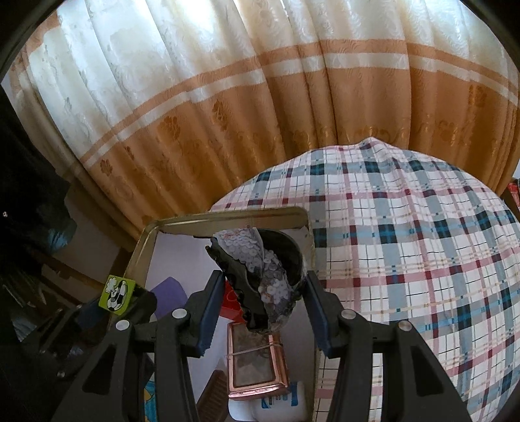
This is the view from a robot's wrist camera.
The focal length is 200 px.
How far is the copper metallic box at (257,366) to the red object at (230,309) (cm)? 5.3 cm
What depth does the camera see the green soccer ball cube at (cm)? 11.9 cm
